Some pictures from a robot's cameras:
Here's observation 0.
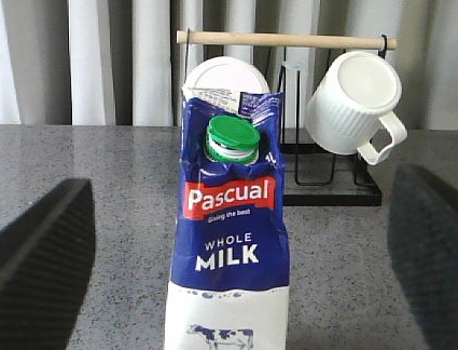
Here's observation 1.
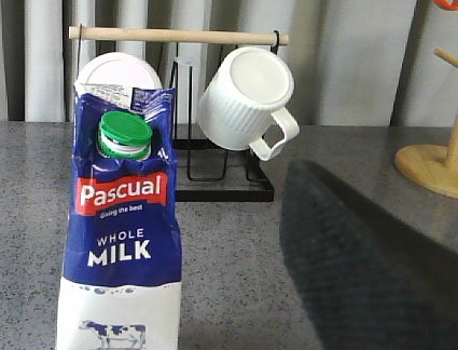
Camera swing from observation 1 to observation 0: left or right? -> left
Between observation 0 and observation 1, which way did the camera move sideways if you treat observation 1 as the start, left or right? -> left
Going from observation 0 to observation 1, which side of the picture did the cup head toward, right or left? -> left
